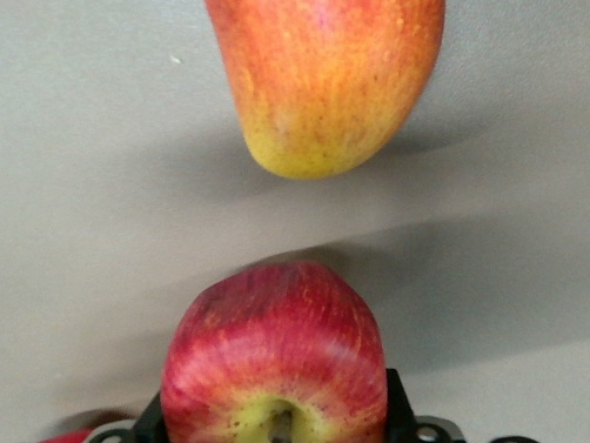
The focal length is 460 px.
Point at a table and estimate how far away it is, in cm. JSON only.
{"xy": [569, 166], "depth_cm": 16.0}
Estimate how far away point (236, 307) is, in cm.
12.8
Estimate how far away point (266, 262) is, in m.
0.177
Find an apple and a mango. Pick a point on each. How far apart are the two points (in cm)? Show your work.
Apple: at (276, 396), depth ≈ 12.0 cm
Mango: at (321, 42), depth ≈ 10.1 cm
Difference in the image plane ≈ 8.7 cm
Depth difference = 12.0 - 10.1 = 1.9 cm
Straight-line distance = sqrt(difference in the image plane^2 + depth difference^2) = sqrt(8.7^2 + 1.9^2) = 8.9 cm
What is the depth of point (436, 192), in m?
0.165
